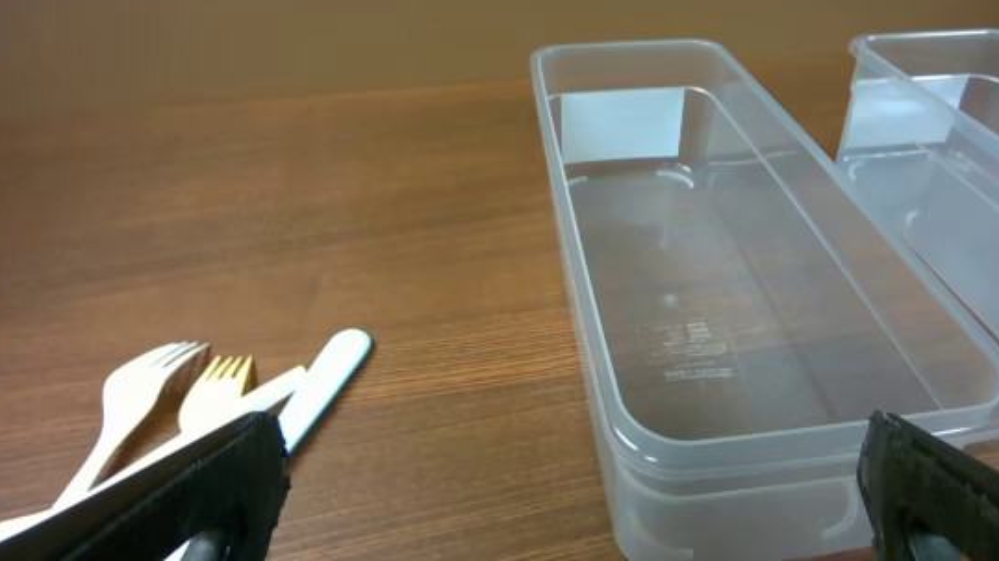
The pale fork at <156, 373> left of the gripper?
Yes
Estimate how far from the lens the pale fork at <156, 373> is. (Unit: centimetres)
~29.2 centimeters
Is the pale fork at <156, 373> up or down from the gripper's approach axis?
Down
